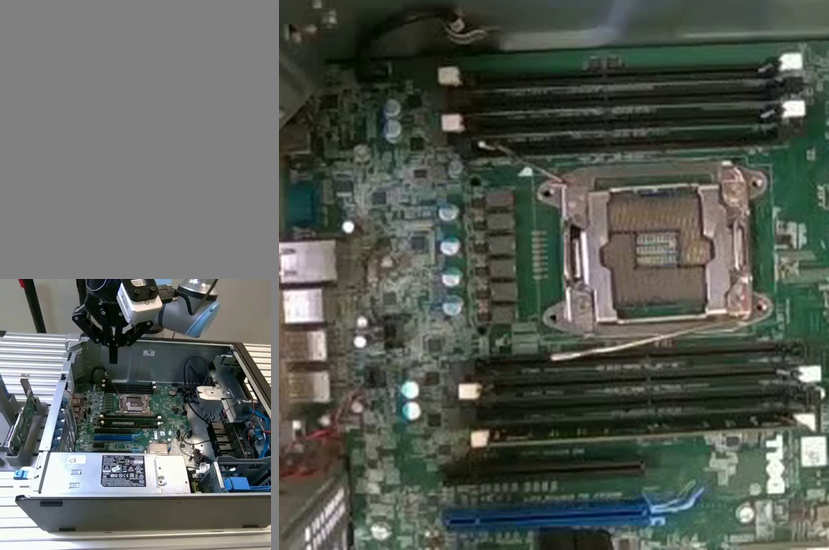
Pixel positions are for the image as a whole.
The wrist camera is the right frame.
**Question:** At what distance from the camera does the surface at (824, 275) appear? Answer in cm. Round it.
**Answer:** 36 centimetres

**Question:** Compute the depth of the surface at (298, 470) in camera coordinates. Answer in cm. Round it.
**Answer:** 31 centimetres

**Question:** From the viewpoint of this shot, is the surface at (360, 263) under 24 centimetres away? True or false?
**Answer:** False

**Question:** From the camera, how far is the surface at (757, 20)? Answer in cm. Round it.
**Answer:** 34 centimetres

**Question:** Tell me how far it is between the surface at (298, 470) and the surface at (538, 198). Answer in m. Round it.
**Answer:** 0.15 metres

